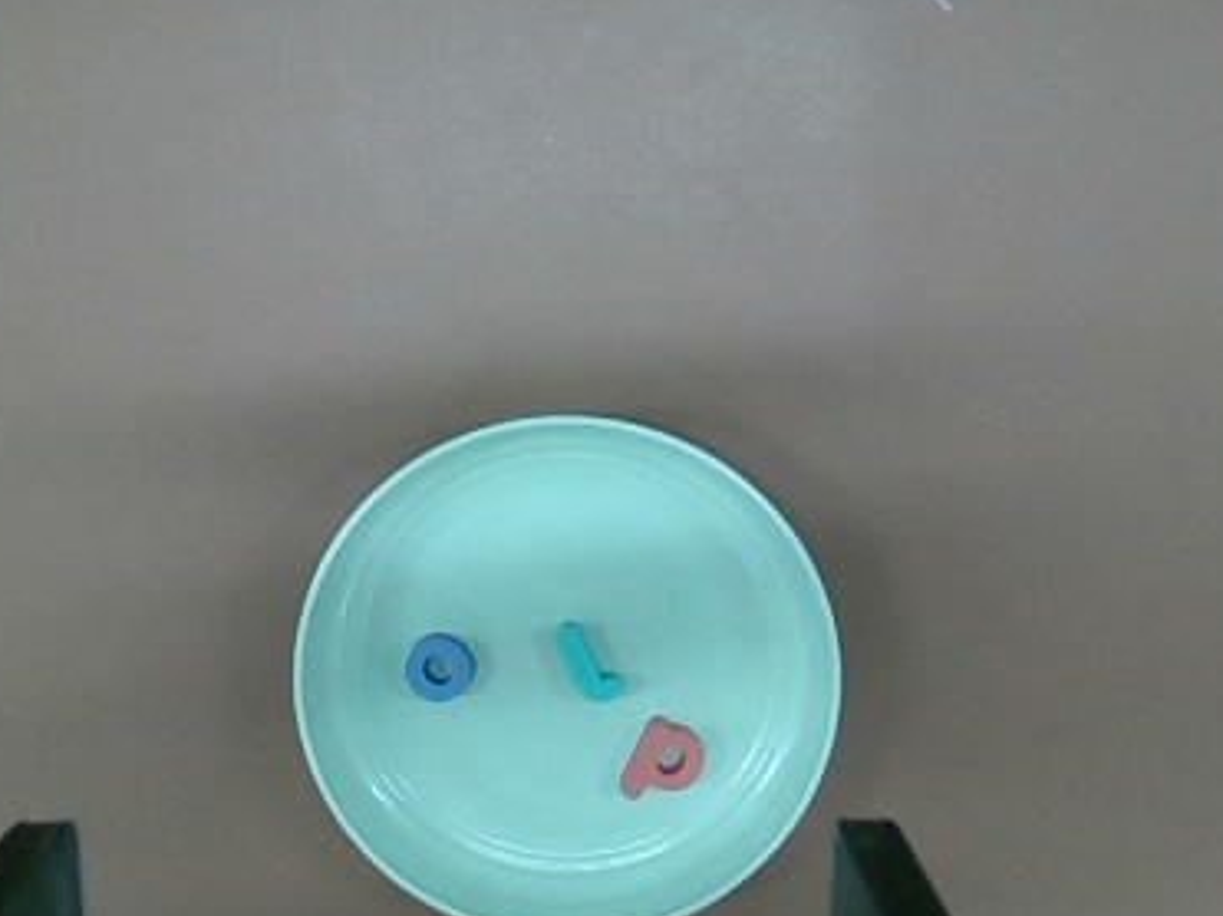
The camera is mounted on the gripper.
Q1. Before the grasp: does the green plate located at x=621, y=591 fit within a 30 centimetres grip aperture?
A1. yes

